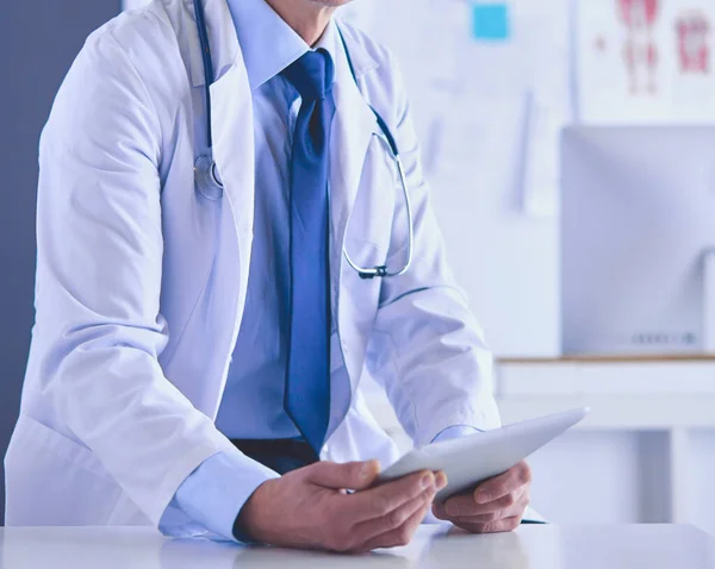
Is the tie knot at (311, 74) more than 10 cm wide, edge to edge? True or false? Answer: False.
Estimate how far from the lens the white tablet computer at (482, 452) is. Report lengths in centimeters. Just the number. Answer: 167.5
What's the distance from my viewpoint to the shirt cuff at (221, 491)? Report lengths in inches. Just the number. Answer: 68.4
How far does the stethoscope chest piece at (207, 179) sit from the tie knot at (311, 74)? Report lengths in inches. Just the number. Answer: 8.7
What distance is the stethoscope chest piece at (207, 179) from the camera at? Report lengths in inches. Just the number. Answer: 80.1
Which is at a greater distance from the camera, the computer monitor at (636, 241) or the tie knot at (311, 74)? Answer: computer monitor
